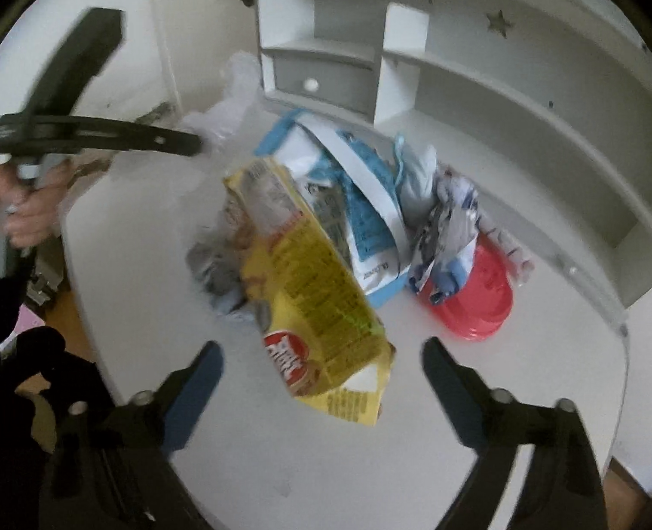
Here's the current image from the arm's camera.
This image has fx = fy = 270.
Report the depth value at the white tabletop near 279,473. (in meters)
0.123 meters
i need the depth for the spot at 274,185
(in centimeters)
11.8 centimeters
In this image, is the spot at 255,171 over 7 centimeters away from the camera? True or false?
true
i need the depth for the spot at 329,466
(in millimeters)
127 millimeters
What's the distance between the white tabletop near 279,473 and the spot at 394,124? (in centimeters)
43.7 centimeters
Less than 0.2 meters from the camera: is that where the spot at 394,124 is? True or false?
false
